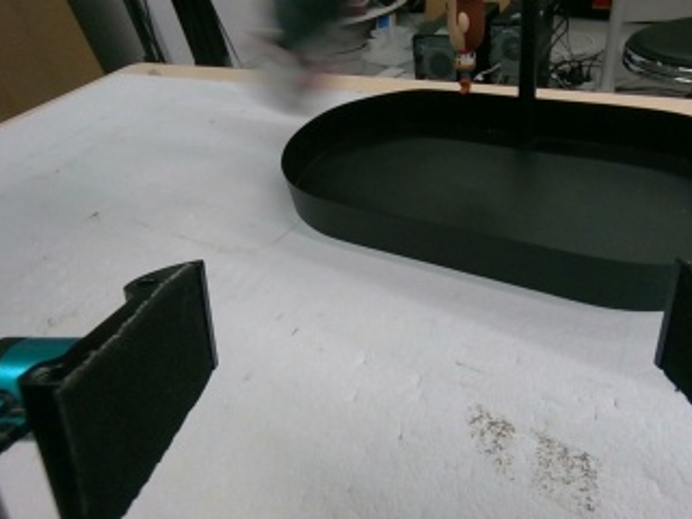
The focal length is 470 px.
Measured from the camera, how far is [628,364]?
0.188m

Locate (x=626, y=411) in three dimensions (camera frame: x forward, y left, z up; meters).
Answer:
(0.174, -0.109, -0.059)

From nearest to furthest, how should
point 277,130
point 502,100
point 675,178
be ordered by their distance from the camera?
point 675,178 < point 502,100 < point 277,130

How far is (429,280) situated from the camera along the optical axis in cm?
25.0

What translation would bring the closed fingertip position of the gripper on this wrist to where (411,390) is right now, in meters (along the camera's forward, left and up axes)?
(0.090, -0.011, -0.050)

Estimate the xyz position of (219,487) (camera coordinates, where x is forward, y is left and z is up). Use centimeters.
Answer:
(18.7, 4.9, -8.9)

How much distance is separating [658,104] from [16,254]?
51.4 centimetres

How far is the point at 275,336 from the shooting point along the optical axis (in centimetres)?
24.1

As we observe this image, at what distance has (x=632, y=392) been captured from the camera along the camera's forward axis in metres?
0.179

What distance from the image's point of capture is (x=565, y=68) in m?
1.788

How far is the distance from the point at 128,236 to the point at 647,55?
988mm

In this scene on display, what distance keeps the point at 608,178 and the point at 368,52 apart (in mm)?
2418

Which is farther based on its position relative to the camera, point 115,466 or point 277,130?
point 277,130

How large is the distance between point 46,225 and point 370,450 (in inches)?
12.62

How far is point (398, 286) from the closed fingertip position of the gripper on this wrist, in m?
0.140

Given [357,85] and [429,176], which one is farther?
[357,85]

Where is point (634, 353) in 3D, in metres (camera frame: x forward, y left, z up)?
(0.192, -0.124, -0.041)

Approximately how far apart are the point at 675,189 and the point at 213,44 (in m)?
1.380

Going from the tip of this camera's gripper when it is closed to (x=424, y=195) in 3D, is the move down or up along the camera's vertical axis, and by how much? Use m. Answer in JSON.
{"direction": "up", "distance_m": 0.049}

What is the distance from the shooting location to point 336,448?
189 mm

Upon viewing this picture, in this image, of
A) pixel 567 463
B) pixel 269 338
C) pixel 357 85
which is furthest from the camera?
pixel 357 85

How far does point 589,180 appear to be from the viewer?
286mm

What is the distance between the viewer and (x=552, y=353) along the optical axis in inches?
7.88

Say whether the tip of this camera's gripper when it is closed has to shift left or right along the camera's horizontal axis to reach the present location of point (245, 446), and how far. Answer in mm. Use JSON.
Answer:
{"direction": "left", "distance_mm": 59}

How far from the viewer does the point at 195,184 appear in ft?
1.252

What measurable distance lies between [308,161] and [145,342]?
0.985 ft

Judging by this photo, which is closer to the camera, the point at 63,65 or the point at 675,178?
the point at 675,178
